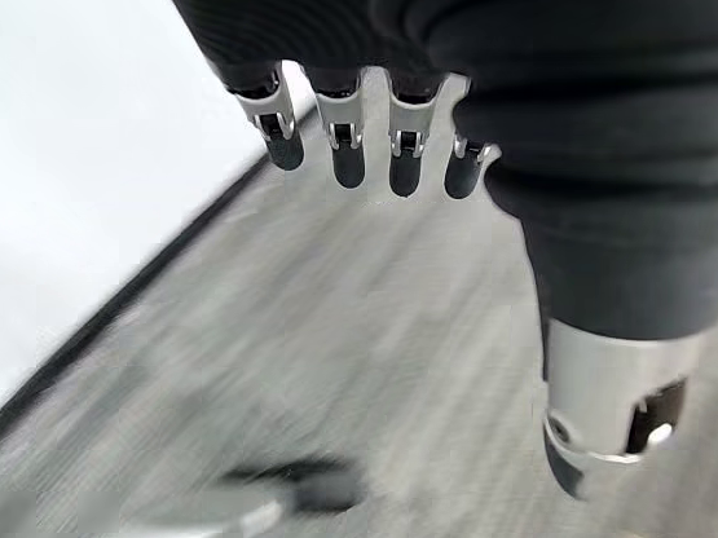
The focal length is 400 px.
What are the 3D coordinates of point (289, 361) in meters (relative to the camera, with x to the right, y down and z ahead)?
(-0.100, 0.134, 0.583)

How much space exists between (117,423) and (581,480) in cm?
58.7

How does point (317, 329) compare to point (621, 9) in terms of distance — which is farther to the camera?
point (317, 329)

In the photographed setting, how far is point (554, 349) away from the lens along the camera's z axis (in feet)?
0.280

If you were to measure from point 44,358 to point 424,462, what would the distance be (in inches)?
19.23

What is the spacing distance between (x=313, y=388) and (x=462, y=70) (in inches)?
21.97

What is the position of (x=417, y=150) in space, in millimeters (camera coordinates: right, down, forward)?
(25, -50, 173)

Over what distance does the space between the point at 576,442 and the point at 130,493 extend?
1.931 ft

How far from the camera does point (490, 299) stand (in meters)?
0.658

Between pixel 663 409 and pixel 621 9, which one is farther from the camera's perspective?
pixel 663 409

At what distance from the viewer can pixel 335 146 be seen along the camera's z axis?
0.576 feet

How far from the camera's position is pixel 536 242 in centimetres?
7.5

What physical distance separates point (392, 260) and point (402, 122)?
50.1 centimetres

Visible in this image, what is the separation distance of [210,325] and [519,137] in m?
0.577

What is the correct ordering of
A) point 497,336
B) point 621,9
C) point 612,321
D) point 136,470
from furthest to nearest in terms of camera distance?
point 497,336 > point 136,470 > point 612,321 > point 621,9

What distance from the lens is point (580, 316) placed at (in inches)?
2.98

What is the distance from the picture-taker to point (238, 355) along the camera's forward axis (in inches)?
22.64

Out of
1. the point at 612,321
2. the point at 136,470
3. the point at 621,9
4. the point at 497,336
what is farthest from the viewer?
the point at 497,336

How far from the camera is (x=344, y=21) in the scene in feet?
0.241

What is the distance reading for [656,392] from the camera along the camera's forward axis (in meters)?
0.077

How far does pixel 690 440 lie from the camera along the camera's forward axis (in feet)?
2.100

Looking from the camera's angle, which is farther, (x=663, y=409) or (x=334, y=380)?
(x=334, y=380)

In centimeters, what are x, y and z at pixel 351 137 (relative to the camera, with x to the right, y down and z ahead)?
(-0.3, -5.4, 17.0)
